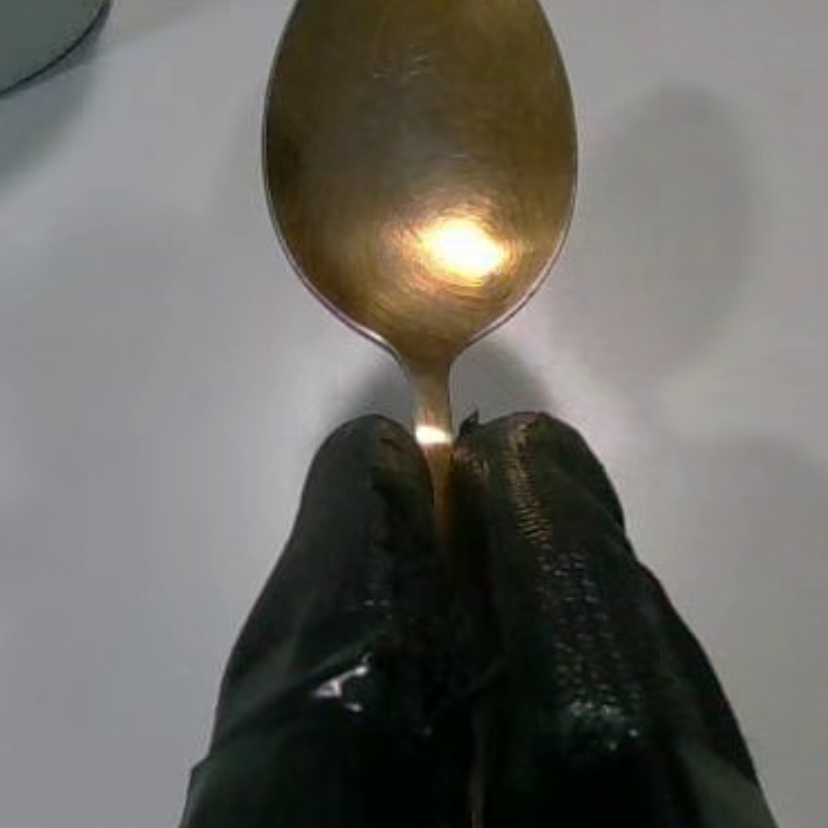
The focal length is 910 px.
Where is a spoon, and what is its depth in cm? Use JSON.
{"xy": [424, 130], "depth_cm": 11.8}
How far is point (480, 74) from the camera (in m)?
0.118
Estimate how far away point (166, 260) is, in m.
0.178
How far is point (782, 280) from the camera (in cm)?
15.9
